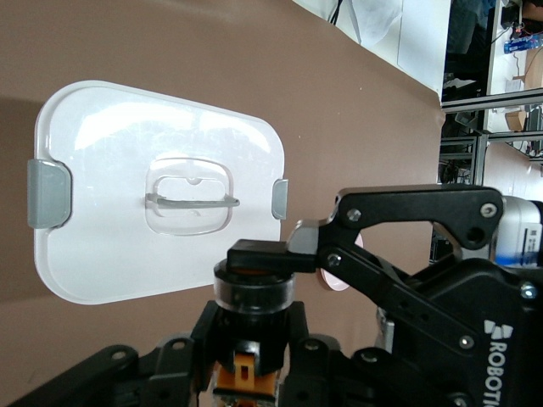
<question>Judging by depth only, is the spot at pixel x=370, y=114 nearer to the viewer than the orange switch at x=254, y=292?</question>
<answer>No.</answer>
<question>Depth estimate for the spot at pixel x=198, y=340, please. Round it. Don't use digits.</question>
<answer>Twelve centimetres.</answer>
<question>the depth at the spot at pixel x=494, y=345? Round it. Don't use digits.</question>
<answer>Thirteen centimetres.</answer>
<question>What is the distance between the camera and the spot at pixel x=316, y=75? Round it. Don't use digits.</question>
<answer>Seventy-nine centimetres.</answer>
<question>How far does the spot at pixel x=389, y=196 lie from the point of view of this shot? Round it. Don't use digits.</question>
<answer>Fourteen centimetres.</answer>
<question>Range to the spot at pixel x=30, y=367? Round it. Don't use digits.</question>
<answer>Forty-four centimetres.</answer>
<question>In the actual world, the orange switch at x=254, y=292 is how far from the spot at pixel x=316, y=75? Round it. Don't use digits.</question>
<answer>Seventy-five centimetres.</answer>
